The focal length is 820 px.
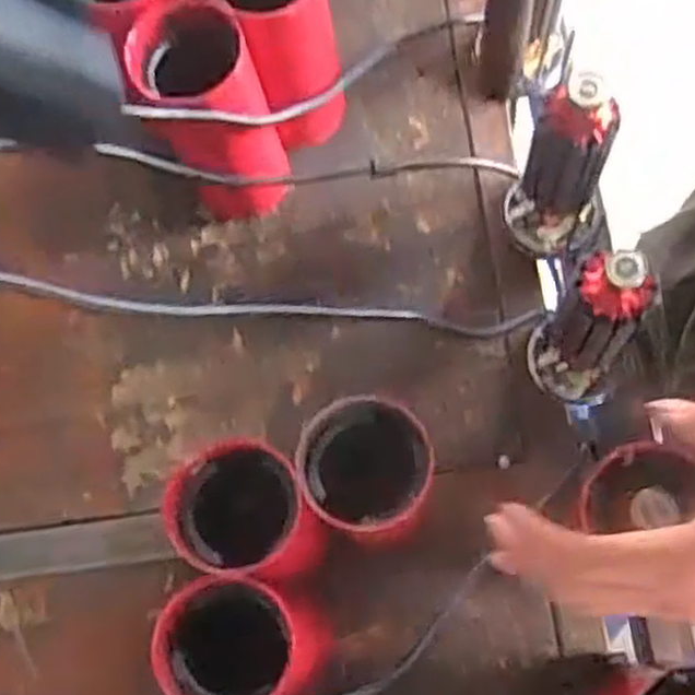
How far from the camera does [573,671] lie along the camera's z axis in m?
0.553

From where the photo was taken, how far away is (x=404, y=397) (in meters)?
0.636

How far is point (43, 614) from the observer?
23.71 inches

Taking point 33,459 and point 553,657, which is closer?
point 553,657

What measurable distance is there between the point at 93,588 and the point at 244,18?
0.417m

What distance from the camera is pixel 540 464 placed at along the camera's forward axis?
60.8 cm

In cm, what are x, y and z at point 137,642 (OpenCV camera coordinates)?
(-15.5, 22.0, 60.1)

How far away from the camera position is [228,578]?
0.458 metres

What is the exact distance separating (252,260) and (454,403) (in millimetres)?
203

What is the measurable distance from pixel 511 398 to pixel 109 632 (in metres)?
0.349

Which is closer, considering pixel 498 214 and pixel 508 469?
pixel 508 469

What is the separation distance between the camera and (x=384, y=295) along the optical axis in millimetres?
681

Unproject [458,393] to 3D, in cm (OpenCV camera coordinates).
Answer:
(8.7, 3.8, 63.2)

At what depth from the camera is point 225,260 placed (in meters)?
0.693

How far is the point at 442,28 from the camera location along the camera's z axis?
725 mm

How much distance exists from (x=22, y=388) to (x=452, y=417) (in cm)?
35.5

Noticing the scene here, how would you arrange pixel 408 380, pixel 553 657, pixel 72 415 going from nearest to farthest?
pixel 553 657
pixel 408 380
pixel 72 415

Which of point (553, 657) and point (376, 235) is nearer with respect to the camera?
point (553, 657)

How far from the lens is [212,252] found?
0.697 meters

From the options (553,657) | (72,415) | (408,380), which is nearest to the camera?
(553,657)

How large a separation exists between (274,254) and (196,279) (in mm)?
66

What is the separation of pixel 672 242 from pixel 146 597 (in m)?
0.493

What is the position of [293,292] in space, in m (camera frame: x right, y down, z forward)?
(-0.041, -0.040, 0.683)
